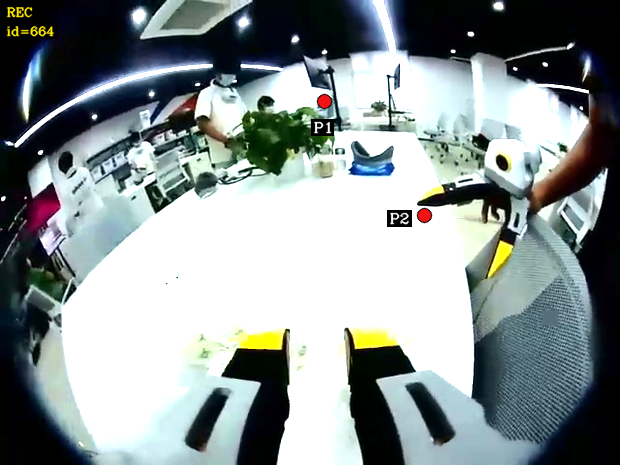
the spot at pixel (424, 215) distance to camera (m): 0.48
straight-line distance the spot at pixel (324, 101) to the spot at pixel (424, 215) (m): 5.48
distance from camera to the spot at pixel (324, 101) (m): 4.71
